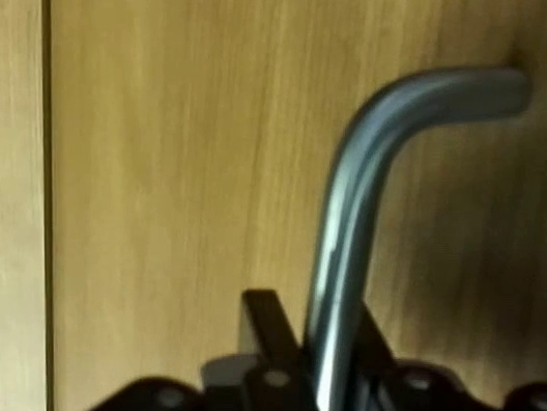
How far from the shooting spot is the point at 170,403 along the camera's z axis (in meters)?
0.117

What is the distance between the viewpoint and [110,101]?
0.418 m

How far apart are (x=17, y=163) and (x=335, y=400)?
1.171 feet

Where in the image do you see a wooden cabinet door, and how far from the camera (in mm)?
(176, 103), 401 mm

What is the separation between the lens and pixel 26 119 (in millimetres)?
447

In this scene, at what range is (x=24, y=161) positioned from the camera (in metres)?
0.455

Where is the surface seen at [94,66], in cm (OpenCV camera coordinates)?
(-9.8, -7.6, 41.5)

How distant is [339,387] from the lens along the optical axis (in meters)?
0.149

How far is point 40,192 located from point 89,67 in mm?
88

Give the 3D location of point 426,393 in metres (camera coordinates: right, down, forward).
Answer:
(0.025, 0.031, 0.129)

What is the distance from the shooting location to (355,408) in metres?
0.147

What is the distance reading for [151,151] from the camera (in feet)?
1.359

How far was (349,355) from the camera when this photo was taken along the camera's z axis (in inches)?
5.88

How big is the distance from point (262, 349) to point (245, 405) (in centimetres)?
2.5

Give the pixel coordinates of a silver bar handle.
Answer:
(352, 195)
